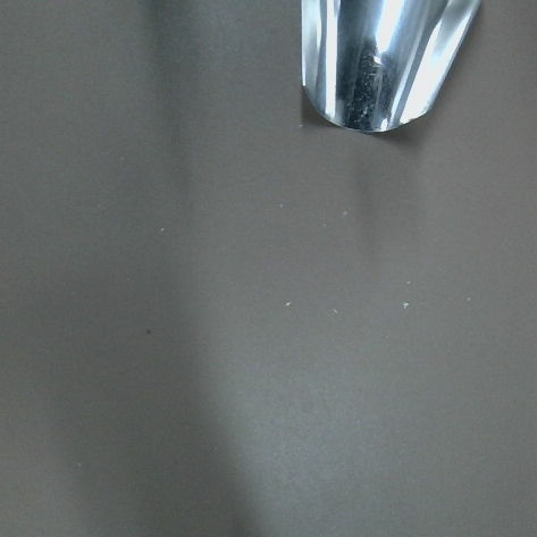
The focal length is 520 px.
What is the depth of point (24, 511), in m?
0.30
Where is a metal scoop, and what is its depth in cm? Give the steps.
Location: (388, 64)
Opposite edges: (301, 66), (451, 66)
Size in pixels = 451 - 301 = 150 px
Real size ≈ 8.0 cm
Distance = focal length × real size / size in pixels = 520 × 8.0 / 150 = 27.7 cm
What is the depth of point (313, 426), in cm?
30.7
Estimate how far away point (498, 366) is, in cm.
31.0
